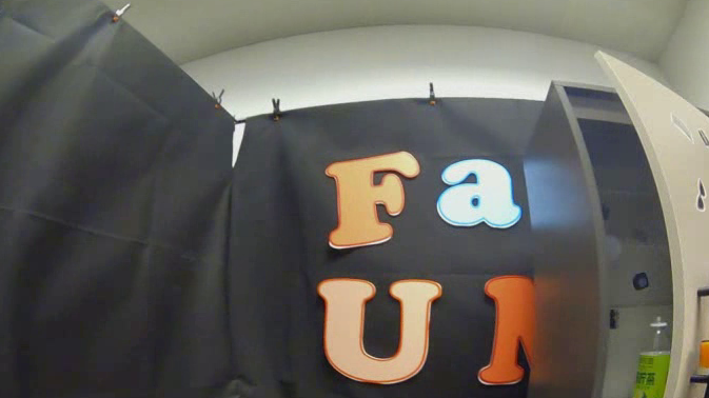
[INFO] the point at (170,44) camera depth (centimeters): 221.3
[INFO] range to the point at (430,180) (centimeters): 93.0
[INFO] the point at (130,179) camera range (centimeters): 63.8
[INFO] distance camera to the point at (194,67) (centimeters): 236.5
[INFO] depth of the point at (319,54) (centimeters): 204.3
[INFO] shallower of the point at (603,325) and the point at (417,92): point at (603,325)
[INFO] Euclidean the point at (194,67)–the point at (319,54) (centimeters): 111.6
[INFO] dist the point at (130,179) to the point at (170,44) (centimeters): 235.9
